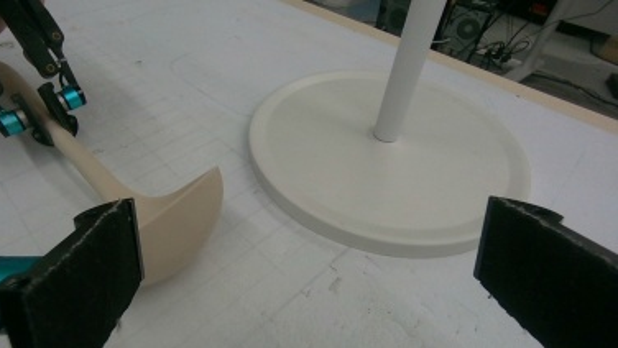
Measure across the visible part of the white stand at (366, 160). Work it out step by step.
Actual span ≈ 19.3 cm
Edge pixels: (250, 136), (526, 195)
Apparent span = sqrt((526 - 250)^2 + (195 - 136)^2) = 282 px
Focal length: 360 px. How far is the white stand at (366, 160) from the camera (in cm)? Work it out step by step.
Depth = focal length * actual span / apparent span = 360 * 19.3 / 282 = 24.6 cm
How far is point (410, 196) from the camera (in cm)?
23.2
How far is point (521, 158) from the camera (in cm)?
26.0
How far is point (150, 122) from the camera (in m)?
0.298
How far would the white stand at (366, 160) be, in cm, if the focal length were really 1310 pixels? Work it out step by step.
Depth = focal length * actual span / apparent span = 1310 * 19.3 / 282 = 89.7 cm
